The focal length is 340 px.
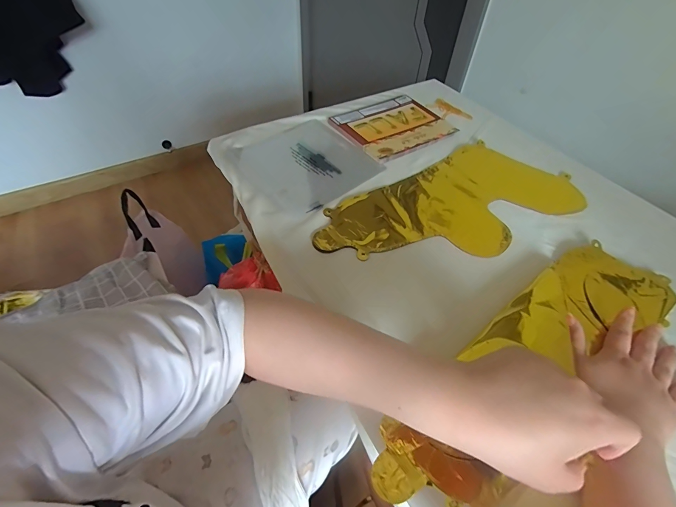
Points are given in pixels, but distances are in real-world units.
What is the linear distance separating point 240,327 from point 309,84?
1.88 m

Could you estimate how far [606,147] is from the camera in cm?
82.2

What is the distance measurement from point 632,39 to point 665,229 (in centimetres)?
46.9

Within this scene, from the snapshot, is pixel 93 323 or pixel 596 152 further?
pixel 596 152

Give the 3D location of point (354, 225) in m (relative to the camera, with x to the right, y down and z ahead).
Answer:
(0.024, -0.040, 0.492)

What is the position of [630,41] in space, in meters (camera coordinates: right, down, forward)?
(0.622, -0.450, 0.723)

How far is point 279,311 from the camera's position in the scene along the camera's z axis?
0.32 metres

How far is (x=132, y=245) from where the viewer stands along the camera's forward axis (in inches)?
43.36

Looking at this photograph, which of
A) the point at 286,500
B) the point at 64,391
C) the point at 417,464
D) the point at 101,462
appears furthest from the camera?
the point at 286,500

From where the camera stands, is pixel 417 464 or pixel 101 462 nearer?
pixel 101 462

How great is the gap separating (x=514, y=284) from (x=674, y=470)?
0.22 m

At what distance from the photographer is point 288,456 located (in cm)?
45.6

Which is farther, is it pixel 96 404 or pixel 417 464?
pixel 417 464

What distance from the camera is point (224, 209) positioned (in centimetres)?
210.6

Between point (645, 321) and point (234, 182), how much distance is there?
596mm

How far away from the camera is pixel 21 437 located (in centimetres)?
18.1

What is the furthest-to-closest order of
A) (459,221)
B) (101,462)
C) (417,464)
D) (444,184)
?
(444,184) > (459,221) > (417,464) > (101,462)

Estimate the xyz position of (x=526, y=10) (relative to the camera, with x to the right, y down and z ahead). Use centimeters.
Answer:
(45.2, -58.2, 81.5)

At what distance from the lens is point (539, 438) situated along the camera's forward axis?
0.744 feet

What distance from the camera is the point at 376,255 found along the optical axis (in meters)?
0.46

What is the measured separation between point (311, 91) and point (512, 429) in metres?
2.02

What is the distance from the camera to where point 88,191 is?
1.64 m

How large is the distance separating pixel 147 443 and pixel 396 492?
0.701 ft
